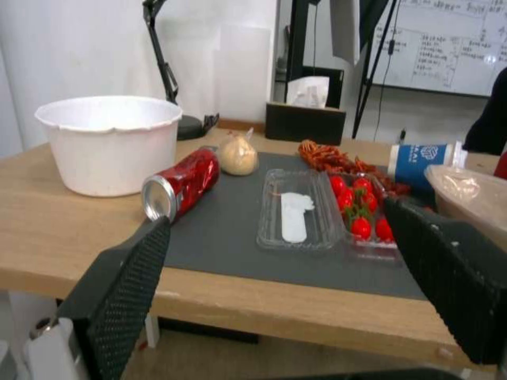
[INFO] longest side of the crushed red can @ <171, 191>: 13.6 cm
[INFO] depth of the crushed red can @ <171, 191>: 33.8 cm
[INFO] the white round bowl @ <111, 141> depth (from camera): 37.3 cm
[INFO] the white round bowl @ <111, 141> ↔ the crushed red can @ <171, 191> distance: 12.0 cm
